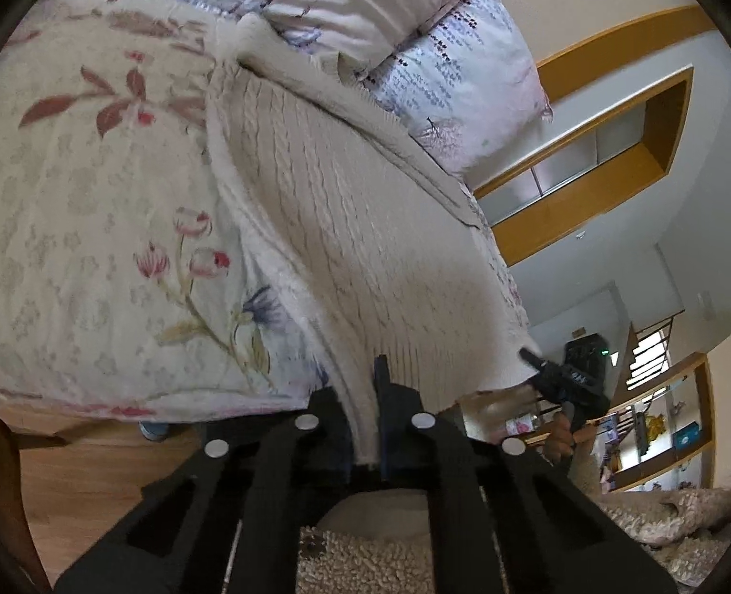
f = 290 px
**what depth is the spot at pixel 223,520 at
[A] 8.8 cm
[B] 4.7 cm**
[B] 4.7 cm

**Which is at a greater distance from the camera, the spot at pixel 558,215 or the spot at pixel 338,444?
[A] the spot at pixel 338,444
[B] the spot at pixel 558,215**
[B] the spot at pixel 558,215

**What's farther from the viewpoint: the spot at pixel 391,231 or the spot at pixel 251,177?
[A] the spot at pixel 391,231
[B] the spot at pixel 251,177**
[A] the spot at pixel 391,231

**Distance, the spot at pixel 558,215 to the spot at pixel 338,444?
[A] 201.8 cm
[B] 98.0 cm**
[A] 201.8 cm

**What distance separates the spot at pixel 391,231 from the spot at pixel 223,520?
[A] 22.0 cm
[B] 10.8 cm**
[A] 22.0 cm

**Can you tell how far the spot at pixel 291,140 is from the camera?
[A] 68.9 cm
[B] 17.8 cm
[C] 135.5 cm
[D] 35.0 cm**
[B] 17.8 cm

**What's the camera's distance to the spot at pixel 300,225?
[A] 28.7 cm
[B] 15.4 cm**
[B] 15.4 cm

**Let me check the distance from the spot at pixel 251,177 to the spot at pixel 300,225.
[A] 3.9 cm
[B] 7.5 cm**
[A] 3.9 cm

